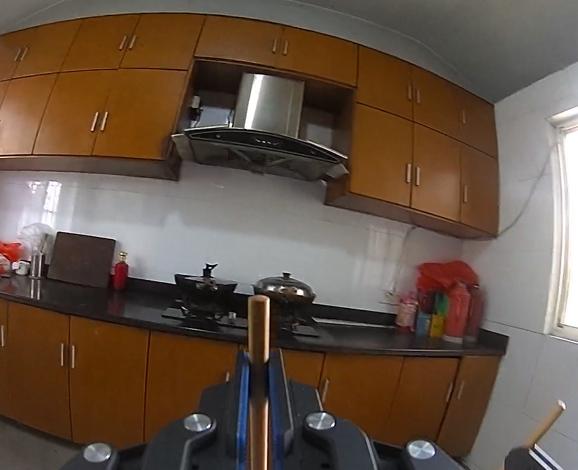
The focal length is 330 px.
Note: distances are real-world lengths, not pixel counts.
The vector from pixel (168, 343) to pixel (209, 8) has a length of 6.1 feet.
Pixel (107, 334) is at a depth of 3.7 feet.
Relative to the camera, pixel (341, 123) sits at a depth of 6.0 feet.
Pixel (20, 218) sits 5.1 feet from the camera.
In camera coordinates, pixel (131, 192) has a depth of 5.7 feet.
The z-distance from the camera to pixel (209, 8) is 5.2 feet.
